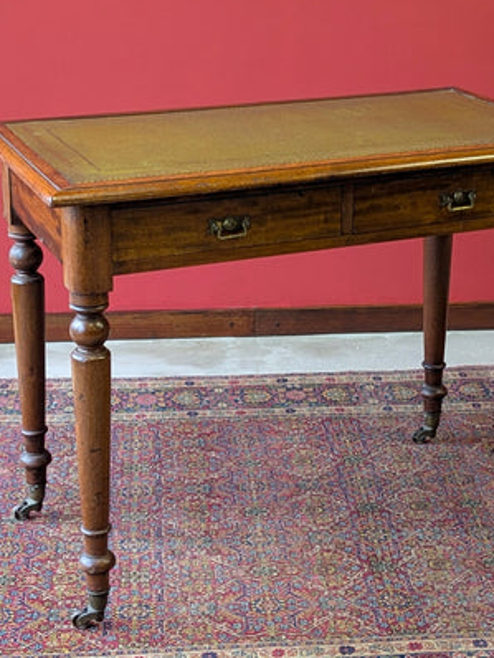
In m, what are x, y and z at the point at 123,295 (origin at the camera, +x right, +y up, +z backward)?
(-0.39, 0.11, -3.78)

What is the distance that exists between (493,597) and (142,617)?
70 centimetres

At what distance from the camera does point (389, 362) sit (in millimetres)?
3611

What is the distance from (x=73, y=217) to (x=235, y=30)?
1.66 m

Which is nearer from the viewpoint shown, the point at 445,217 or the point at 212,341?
the point at 445,217

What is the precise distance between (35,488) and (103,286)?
0.81m

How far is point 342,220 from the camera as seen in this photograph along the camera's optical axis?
7.52 ft

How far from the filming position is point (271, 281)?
381cm

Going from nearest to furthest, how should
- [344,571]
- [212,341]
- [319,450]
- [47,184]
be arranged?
[47,184] < [344,571] < [319,450] < [212,341]

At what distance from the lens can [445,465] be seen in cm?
298

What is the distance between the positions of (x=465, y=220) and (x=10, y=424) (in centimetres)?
142

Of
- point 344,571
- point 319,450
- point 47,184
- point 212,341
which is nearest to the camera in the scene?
point 47,184

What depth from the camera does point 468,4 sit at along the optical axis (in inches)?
141

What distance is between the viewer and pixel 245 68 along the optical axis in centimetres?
360

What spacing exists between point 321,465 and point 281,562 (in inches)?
17.8

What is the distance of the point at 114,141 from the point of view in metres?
2.39

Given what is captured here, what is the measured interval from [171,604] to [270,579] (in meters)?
0.22

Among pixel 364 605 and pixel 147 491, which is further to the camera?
pixel 147 491

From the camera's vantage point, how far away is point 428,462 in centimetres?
300

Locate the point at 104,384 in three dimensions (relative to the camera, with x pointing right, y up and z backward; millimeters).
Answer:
(-258, -99, -2216)

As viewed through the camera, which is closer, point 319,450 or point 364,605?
point 364,605

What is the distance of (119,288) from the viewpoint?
3766 millimetres

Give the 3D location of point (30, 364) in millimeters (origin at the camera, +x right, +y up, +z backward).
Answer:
(-473, -76, -2671)
